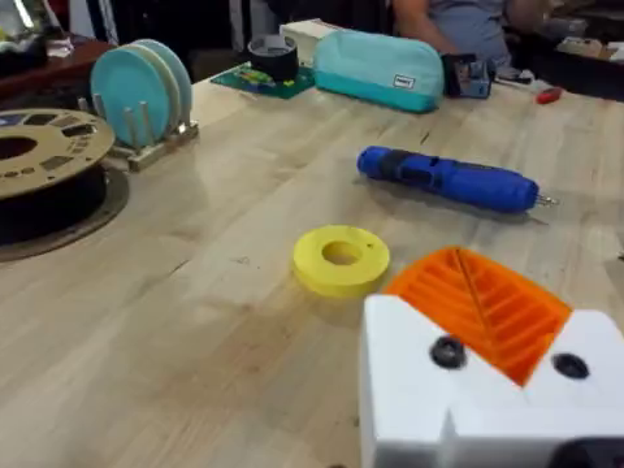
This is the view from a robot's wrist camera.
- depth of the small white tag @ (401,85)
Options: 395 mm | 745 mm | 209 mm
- 745 mm
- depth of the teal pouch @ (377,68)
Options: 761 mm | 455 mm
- 761 mm
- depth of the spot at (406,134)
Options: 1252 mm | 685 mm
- 685 mm
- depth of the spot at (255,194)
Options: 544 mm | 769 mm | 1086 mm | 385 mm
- 544 mm
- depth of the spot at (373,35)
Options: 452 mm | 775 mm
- 775 mm
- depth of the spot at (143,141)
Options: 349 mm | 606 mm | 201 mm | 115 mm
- 606 mm
